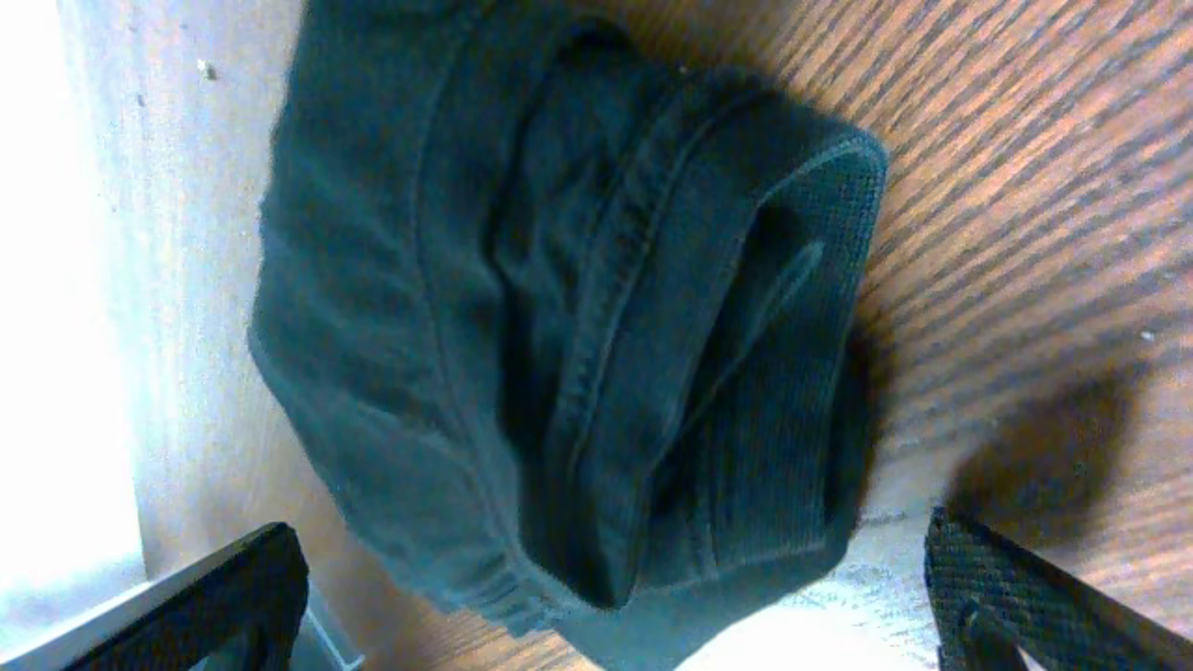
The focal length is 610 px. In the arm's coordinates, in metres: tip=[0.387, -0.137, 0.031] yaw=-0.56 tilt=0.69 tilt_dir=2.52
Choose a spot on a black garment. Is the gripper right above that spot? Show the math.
Black garment: at (569, 217)
Going straight down, the gripper lands at: (603, 543)
Offset right in the image: about -0.014 m
Offset up in the image: about 0.050 m
Image right, in the arm's axes = (cos(yaw), sin(yaw)) = (cos(-0.56), sin(-0.56)) = (0.847, -0.531)
Image up, in the arm's axes = (-sin(yaw), cos(yaw)) = (0.531, 0.847)
Move = offset right * image right + offset up * image up = -0.014 * (0.847, -0.531) + 0.050 * (0.531, 0.847) = (0.015, 0.050) m
Target = tip + move = (0.387, -0.137) + (0.015, 0.050) = (0.402, -0.087) m
Length of the move = sqrt(0.015^2 + 0.050^2) = 0.052 m
Lined up (within 0.02 m)? 0.052 >= 0.02, so no
